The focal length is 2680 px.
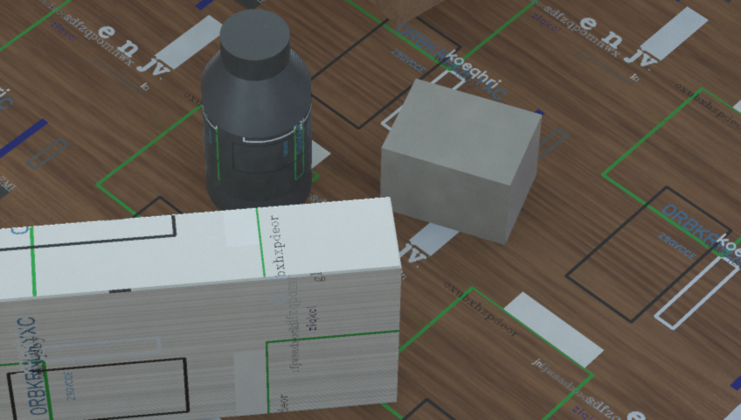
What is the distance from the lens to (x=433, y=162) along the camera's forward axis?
1174mm

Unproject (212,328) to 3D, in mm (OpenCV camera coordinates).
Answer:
(-64, 48, 1086)

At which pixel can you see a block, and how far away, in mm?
[460,161], 1174 mm

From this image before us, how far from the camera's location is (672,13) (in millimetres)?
1290

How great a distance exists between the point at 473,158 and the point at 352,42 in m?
0.127

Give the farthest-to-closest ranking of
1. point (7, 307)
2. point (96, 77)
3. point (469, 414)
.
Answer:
point (96, 77) → point (469, 414) → point (7, 307)

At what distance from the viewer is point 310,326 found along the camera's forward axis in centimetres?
109.3

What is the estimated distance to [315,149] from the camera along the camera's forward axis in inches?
48.51

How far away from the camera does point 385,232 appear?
108.1 centimetres

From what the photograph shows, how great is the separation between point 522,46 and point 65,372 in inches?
11.89

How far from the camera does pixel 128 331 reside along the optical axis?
108.1cm

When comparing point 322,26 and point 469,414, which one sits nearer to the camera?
point 469,414

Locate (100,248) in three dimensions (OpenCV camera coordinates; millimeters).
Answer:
(-108, 15, 1074)

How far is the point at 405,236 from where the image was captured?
3.937ft

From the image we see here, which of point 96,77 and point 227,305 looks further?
point 96,77

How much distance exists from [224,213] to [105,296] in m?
0.061

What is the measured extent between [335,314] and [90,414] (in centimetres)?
11.6

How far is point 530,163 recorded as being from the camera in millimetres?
1201
